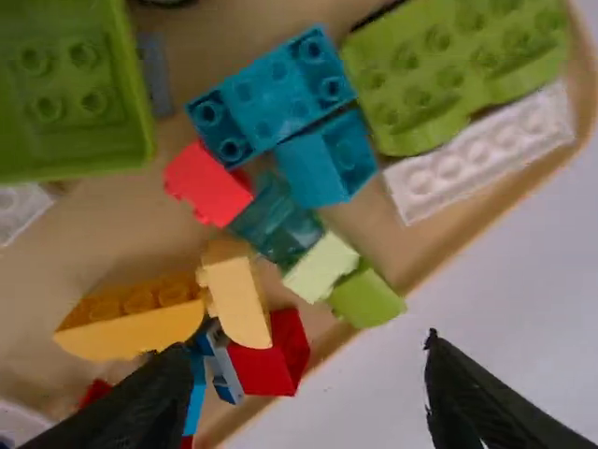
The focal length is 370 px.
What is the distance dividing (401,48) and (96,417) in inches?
5.99

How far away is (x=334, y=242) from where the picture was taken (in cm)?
16.0

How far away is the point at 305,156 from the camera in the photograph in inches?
5.94

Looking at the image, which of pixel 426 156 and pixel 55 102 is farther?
pixel 426 156

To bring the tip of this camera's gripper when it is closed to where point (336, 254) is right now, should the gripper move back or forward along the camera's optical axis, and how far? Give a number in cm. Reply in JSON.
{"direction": "forward", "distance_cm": 6.6}

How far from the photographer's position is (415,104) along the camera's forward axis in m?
0.154

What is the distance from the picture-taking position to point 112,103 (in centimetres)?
12.9

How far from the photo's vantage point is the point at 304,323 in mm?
207

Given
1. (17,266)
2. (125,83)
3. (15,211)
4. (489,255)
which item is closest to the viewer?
(125,83)

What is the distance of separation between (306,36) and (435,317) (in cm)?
17.3

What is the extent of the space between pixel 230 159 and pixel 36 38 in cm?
7.4

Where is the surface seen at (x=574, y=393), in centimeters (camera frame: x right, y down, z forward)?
(19.5, 12.1, 26.4)

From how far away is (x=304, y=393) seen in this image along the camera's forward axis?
0.741 ft

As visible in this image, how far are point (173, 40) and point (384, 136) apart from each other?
0.324 ft

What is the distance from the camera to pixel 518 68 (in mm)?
153

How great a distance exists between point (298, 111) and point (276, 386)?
0.132 m

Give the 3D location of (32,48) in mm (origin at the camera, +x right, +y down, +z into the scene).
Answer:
(-92, -60, 121)

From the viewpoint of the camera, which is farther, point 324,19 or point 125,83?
point 324,19

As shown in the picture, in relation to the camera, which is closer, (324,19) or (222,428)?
(324,19)

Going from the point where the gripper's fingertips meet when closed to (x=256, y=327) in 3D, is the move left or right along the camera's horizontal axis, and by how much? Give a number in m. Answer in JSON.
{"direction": "left", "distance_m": 0.024}

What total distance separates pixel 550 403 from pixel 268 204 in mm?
261

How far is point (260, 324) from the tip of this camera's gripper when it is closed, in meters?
0.075

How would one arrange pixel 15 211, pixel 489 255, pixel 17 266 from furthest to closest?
1. pixel 489 255
2. pixel 17 266
3. pixel 15 211

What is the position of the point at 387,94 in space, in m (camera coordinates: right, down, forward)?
(0.034, -0.056, 0.152)

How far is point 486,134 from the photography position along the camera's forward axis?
172 millimetres

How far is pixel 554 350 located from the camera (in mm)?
248

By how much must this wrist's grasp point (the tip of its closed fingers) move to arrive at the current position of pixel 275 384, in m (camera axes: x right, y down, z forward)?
(-0.016, 0.044, 0.088)
